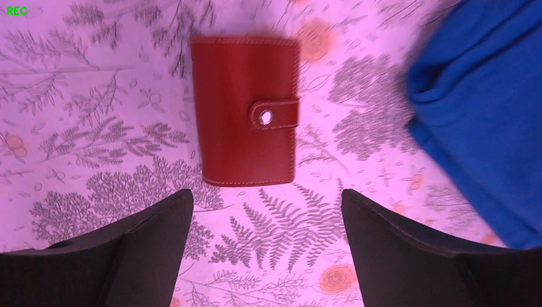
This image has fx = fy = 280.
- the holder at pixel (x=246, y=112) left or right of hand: Left.
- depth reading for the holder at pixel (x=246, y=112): 19 centimetres.
